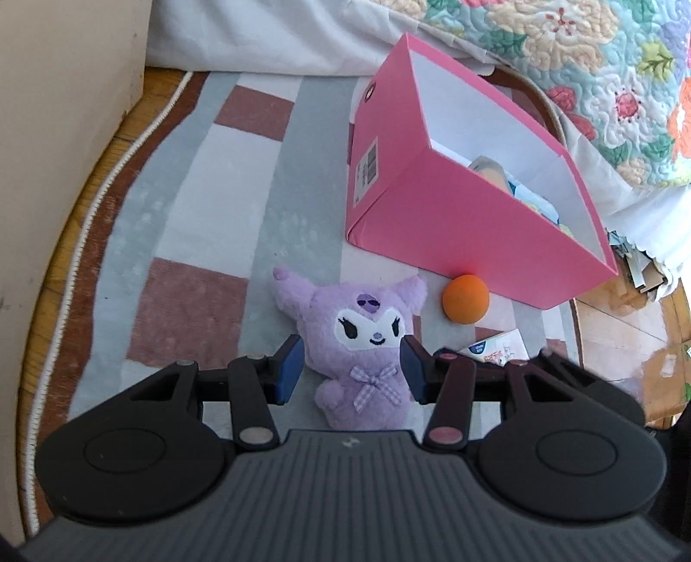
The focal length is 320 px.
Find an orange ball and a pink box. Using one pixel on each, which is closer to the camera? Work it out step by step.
Orange ball: pixel (466, 295), depth ≈ 24.8 cm
Pink box: pixel (399, 188), depth ≈ 19.5 cm
Depths: 19.5 < 24.8
Closer to the camera: pink box
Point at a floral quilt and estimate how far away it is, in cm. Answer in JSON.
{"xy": [577, 49], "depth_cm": 25.9}
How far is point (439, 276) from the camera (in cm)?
28.7
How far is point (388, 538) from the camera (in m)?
0.037
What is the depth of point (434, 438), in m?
0.061
